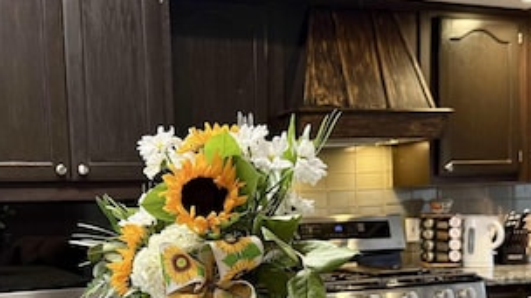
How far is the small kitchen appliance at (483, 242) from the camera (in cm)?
348.6
